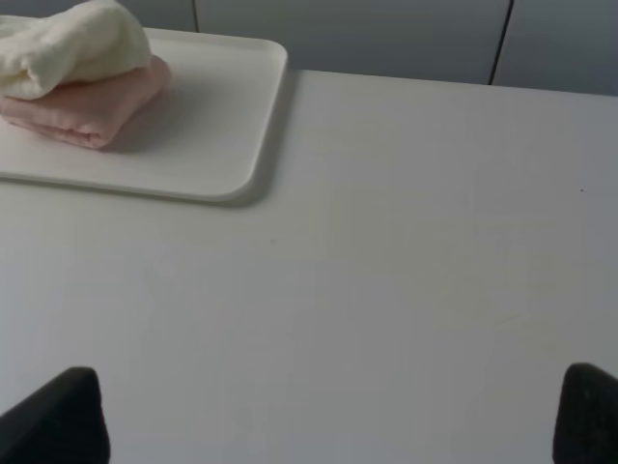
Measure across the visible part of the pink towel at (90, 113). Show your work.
True size ≈ 5.9 cm
Opposite edges: (82, 83), (100, 148)
Size in the image = √((100 − 82)² + (148 − 83)²) = 67 px
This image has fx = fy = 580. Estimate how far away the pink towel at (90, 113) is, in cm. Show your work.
Depth = focal length × true size ÷ size in the image = 580 × 5.9 ÷ 67 = 51.1 cm
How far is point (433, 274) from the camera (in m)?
0.464
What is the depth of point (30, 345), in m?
0.414
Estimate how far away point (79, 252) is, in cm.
47.0
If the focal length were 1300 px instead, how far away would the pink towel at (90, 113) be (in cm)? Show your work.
Depth = focal length × true size ÷ size in the image = 1300 × 5.9 ÷ 67 = 114.5 cm
